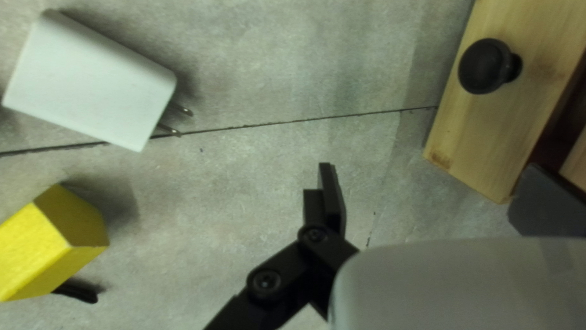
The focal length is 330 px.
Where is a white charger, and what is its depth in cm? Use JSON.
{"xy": [91, 79], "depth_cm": 13.0}
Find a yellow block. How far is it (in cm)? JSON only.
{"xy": [36, 244], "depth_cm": 14.2}
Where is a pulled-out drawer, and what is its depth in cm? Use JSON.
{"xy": [470, 132], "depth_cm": 21.9}
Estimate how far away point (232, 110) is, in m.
0.187
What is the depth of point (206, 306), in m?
0.255
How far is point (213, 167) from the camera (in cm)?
19.8
